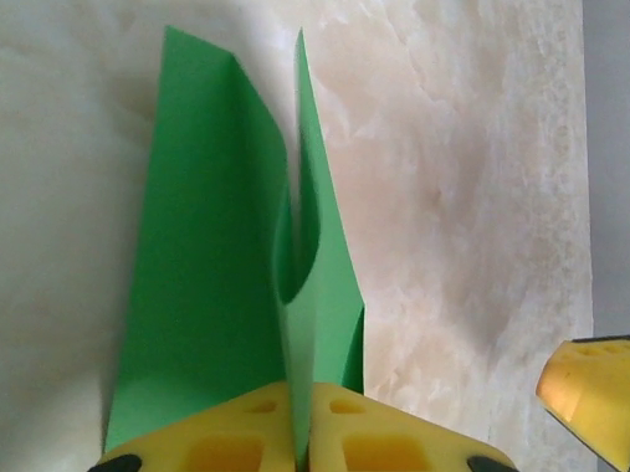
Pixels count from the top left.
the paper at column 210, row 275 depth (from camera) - 12.0cm
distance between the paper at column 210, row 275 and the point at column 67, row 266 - 3.4cm
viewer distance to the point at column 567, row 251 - 43.8cm
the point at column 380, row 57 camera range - 19.3cm
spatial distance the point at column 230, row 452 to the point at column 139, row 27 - 9.2cm
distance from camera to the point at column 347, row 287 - 16.9cm
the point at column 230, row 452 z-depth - 7.3cm
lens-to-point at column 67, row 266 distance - 9.6cm
